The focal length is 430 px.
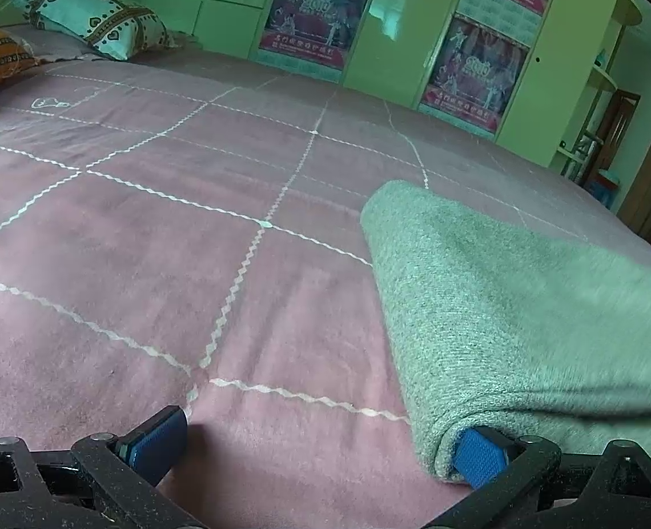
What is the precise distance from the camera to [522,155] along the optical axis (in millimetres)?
1830

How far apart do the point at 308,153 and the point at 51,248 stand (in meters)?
0.309

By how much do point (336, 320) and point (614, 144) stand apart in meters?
5.754

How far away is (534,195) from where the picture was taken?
71.1 centimetres

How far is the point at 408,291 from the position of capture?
0.200 meters

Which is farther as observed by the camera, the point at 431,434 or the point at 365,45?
the point at 365,45

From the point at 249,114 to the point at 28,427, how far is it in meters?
0.484

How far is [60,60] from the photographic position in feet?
1.892

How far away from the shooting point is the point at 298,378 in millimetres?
168

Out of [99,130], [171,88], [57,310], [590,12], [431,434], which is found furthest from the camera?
[590,12]

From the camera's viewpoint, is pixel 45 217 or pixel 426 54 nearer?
pixel 45 217

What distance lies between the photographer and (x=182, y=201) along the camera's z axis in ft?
0.896

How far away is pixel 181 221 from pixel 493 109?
6.041 feet

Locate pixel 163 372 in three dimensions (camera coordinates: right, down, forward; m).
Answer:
(-0.060, 0.039, 0.147)

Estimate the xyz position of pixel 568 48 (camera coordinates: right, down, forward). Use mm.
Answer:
(1105, -1025, 1562)

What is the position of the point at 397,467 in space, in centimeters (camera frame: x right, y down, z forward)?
(2.6, 7.1, 13.8)

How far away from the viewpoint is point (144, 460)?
92 millimetres

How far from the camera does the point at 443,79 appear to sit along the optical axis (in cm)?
168.8

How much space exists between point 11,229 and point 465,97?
1.867 meters

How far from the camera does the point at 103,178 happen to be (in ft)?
0.892

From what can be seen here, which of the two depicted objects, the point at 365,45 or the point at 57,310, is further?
the point at 365,45

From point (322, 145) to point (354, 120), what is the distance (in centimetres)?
22.0

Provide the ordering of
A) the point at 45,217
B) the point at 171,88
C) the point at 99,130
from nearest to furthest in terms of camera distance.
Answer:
the point at 45,217
the point at 99,130
the point at 171,88
